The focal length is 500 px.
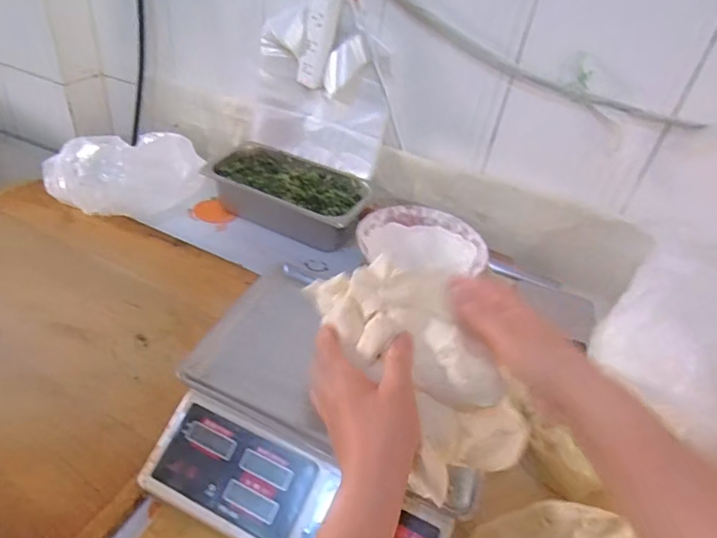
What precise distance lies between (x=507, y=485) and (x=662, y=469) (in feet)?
1.194

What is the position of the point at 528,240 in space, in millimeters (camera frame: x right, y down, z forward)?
(309, -53, 938)

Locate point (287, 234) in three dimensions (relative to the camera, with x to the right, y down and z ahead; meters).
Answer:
(-0.132, -0.064, 0.914)

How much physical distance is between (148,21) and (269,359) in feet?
2.686

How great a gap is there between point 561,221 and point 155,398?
28.09 inches

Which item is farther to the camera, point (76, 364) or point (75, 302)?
point (75, 302)

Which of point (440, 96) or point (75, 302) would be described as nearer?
point (75, 302)

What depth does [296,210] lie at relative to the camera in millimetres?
867

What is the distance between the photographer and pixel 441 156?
95.5cm

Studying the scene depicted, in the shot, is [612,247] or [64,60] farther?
[64,60]

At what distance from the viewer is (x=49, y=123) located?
1.148 m

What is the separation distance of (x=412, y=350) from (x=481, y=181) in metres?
0.592

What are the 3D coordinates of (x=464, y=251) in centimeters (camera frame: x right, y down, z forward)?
(17.4, -2.9, 84.1)

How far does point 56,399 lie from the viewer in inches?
23.32

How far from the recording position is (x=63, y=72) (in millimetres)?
1090

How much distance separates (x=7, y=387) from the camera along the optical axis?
1.944 feet

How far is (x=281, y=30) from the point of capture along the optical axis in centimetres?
89.1

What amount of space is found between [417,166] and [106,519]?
736mm

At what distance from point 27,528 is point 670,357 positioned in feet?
2.469

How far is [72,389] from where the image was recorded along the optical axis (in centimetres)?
60.8

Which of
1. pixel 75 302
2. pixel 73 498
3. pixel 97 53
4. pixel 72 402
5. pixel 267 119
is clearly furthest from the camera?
pixel 97 53

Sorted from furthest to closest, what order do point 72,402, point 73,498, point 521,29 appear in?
point 521,29 > point 72,402 > point 73,498

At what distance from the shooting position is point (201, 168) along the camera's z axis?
896 millimetres
